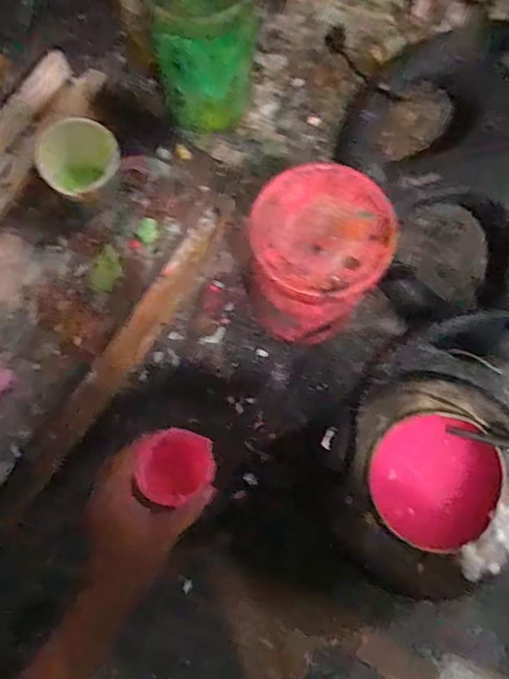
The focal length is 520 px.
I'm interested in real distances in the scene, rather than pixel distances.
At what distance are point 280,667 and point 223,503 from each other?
0.180 m

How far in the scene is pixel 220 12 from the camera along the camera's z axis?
57.6 centimetres

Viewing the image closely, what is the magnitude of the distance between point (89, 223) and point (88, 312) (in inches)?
4.63

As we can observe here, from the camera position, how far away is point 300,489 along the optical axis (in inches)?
24.33

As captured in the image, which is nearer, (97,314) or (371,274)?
(371,274)

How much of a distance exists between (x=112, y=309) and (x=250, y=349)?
0.589 feet

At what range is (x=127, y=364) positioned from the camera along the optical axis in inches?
25.05

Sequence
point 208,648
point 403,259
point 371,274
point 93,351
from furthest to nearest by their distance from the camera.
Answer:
point 403,259 > point 93,351 > point 208,648 > point 371,274

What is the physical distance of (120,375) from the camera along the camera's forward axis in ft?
2.073

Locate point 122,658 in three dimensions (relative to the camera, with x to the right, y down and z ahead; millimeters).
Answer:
(-141, 340, 538)

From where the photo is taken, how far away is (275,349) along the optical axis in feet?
2.126

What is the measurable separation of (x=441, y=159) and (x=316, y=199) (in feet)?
0.843

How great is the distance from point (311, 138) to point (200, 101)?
163 millimetres

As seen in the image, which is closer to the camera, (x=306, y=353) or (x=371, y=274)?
(x=371, y=274)

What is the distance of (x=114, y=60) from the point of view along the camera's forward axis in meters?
0.768

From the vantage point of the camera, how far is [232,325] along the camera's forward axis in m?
0.658

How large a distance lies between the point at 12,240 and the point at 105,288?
0.133m

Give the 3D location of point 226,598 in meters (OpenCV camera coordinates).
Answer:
(-0.032, 0.293, 0.579)

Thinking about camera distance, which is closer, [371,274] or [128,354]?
[371,274]

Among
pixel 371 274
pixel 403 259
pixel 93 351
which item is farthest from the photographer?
pixel 403 259

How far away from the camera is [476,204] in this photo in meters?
0.675

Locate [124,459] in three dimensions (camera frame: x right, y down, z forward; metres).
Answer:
(-0.130, 0.121, 0.511)

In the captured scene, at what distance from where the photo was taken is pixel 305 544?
1.973ft
